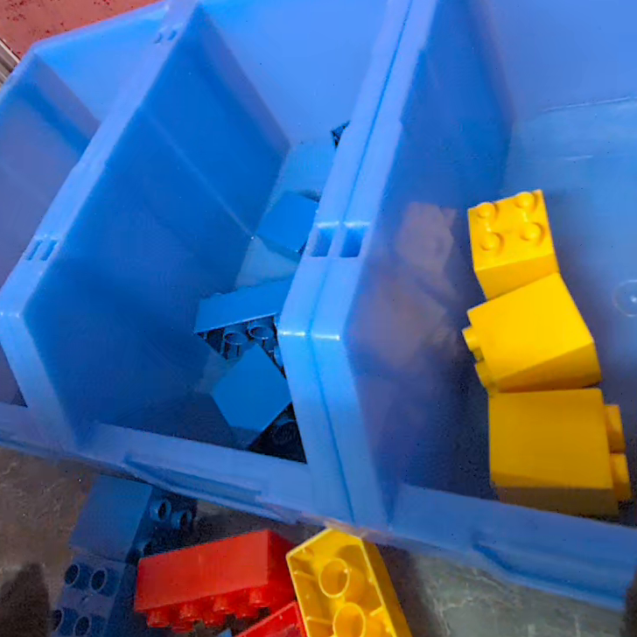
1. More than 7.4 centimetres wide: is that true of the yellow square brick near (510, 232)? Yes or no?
no
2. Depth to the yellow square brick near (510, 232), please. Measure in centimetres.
24.4 centimetres
